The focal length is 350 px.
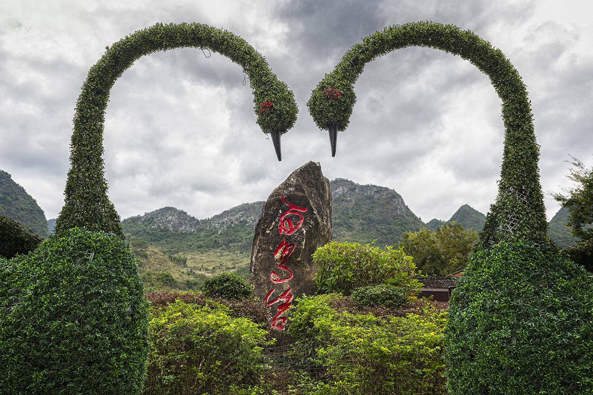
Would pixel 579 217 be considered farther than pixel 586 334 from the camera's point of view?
Yes

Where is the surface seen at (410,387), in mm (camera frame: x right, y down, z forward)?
(1292, 2167, 3942)

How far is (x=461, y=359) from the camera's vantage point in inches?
120

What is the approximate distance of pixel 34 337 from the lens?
2.61 metres

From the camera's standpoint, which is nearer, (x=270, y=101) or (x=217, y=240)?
(x=270, y=101)

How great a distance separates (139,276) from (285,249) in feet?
20.1

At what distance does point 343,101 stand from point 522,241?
2.46 m

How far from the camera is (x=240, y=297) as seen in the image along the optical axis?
844 cm

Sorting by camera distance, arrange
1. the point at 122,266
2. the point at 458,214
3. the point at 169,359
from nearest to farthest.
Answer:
the point at 122,266 → the point at 169,359 → the point at 458,214

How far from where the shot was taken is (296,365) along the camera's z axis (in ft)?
22.3

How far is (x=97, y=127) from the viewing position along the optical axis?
3.93 meters

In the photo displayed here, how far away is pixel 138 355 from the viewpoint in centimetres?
305

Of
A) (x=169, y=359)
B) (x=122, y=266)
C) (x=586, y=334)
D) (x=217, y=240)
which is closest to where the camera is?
(x=586, y=334)

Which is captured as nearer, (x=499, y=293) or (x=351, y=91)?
(x=499, y=293)

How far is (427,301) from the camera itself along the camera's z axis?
25.5 ft

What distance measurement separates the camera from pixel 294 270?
9521 millimetres

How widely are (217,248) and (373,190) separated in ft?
72.8

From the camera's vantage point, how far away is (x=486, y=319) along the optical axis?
2936 millimetres

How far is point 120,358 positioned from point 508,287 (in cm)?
336

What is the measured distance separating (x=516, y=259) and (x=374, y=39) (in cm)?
318

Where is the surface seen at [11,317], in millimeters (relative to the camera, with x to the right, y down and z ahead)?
(-2272, 961, 2642)

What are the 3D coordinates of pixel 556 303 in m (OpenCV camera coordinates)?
(2.08, 0.85, 2.85)

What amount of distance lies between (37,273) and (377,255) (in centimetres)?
808
